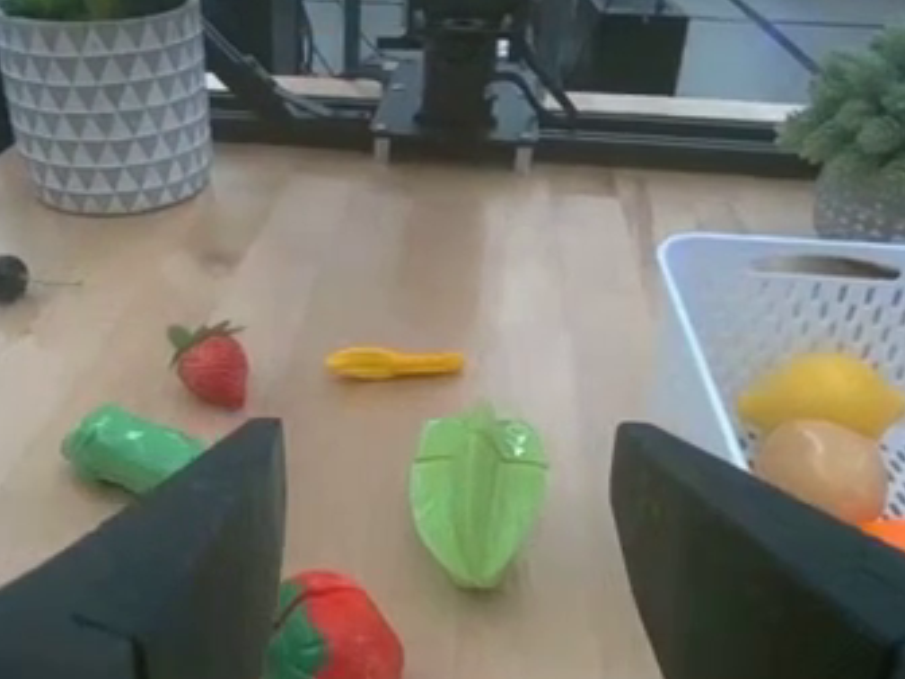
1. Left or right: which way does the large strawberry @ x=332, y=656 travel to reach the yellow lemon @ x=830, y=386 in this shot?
right
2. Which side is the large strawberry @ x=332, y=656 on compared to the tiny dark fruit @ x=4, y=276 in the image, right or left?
right
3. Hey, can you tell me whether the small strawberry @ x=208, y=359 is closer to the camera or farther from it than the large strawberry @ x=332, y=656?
farther
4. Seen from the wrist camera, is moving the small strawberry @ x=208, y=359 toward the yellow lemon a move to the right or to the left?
right
